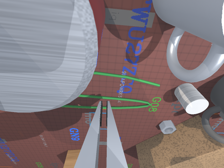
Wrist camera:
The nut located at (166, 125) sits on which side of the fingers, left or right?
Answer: Confirmed: right.
